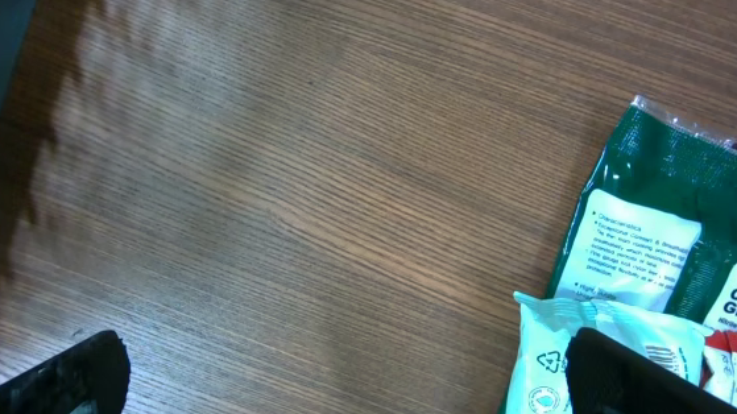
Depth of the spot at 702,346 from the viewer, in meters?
About 0.193 meters from the camera.

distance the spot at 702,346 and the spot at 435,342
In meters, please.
Around 0.116 meters.

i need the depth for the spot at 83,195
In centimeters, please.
The depth is 21.4 centimeters.

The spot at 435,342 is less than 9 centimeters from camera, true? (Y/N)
N

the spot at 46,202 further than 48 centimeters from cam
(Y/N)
N

